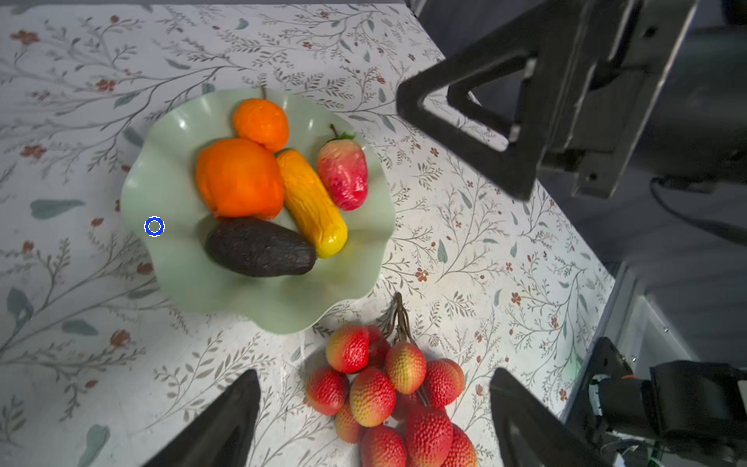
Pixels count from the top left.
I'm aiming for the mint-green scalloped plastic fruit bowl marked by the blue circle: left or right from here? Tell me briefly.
Left, that's it.

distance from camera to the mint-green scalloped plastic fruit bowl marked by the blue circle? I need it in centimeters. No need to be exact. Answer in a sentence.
I'd estimate 19 centimetres.

